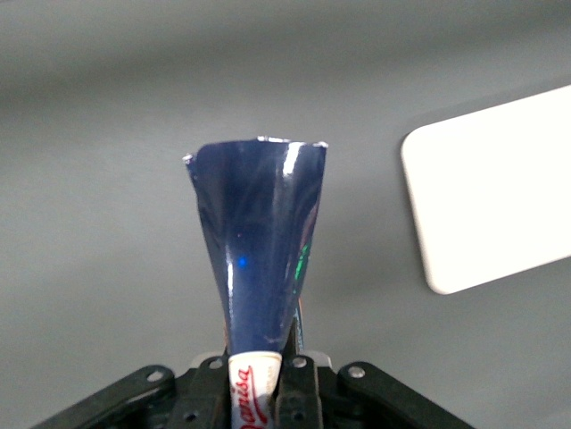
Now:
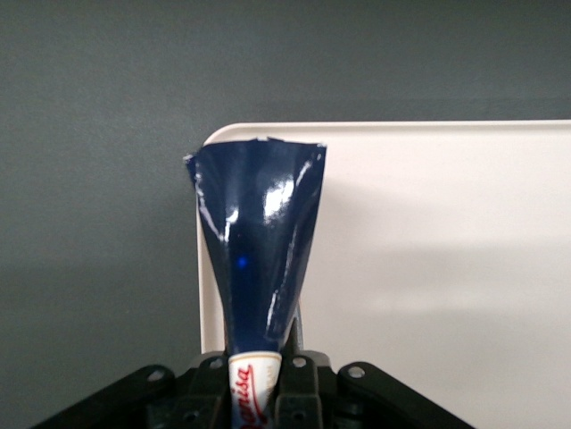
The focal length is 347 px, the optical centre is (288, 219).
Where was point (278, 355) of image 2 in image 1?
moved
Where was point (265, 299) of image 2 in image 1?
moved
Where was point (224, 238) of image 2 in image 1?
moved
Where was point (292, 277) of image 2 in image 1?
moved
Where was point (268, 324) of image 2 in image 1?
moved
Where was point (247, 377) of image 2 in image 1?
moved
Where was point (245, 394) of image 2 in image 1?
moved
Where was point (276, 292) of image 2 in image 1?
moved
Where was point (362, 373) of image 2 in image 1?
on the gripper
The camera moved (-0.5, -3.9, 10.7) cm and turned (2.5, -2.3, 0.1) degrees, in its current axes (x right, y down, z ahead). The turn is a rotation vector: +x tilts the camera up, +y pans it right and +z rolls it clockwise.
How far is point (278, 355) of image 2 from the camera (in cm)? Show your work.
In image 1: it moved, so can't triangulate
Estimated depth: about 11.4 cm
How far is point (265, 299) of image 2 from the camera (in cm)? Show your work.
In image 1: it moved, so can't triangulate
Estimated depth: about 11.4 cm
